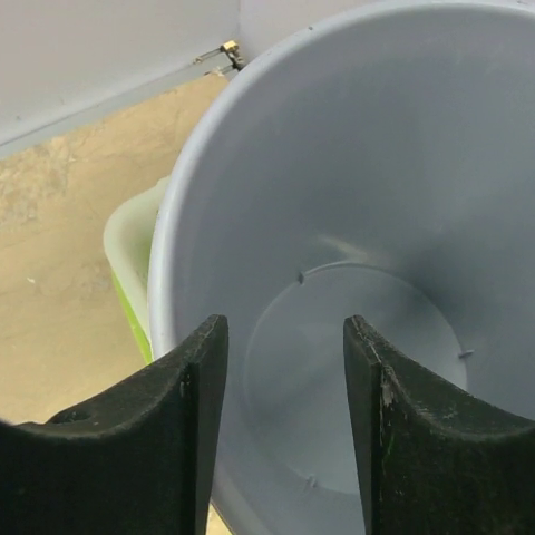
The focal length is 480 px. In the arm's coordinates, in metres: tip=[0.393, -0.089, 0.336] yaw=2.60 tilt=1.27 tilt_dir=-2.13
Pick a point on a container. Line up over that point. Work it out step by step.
Container: at (463, 173)
Spot straight below the gripper: (262, 417)
Error right in the picture ≈ 0.082 m
Error up in the picture ≈ 0.082 m
Picture right, in the arm's axes = (cos(yaw), sin(yaw)) = (cos(2.60), sin(2.60)) = (-0.857, 0.516)
Picture up, in the arm's axes = (-sin(yaw), cos(yaw)) = (-0.516, -0.857)
Move = error right * picture right + error up * picture up = 0.082 * (-0.857, 0.516) + 0.082 * (-0.516, -0.857) = (-0.113, -0.028) m
Target = tip + move = (0.393, -0.089) + (-0.113, -0.028) = (0.280, -0.117) m
Length of the move = sqrt((-0.113)^2 + (-0.028)^2) = 0.116 m
Lined up to begin with (within 0.02 m)? 0.116 >= 0.02, so no
